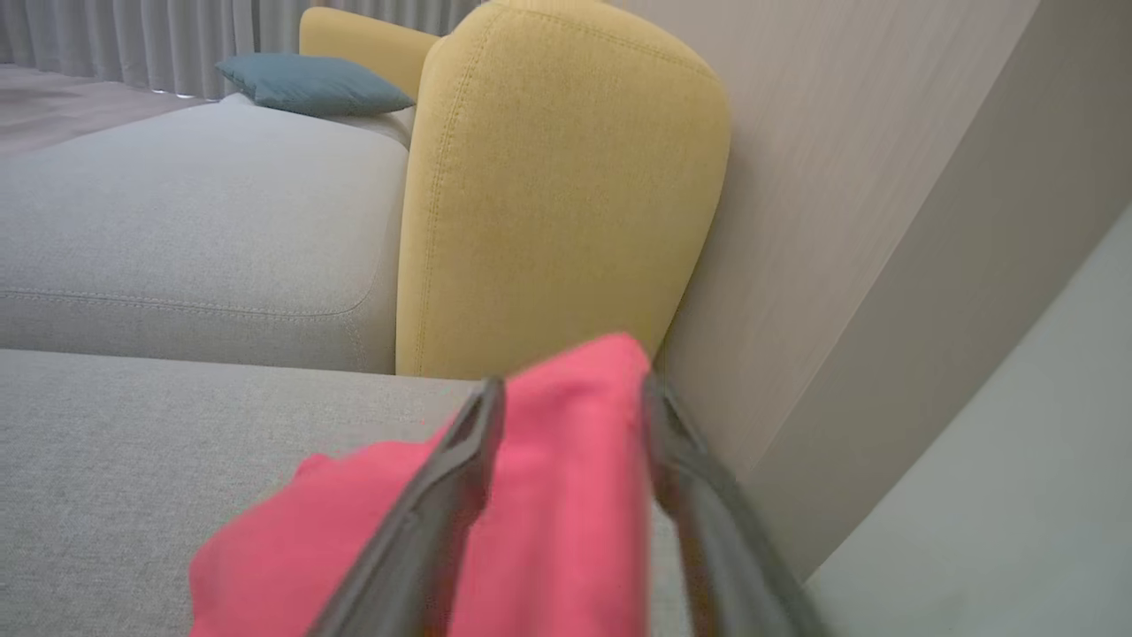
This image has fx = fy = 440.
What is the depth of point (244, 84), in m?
1.222
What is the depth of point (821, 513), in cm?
50.6
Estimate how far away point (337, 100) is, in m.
1.314
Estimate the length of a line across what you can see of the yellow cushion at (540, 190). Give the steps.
True size ≈ 30.1 cm
Opposite edges: (407, 181), (716, 204)
Size in the image = sqrt((716 - 407)^2 + (204 - 181)^2) = 310 px
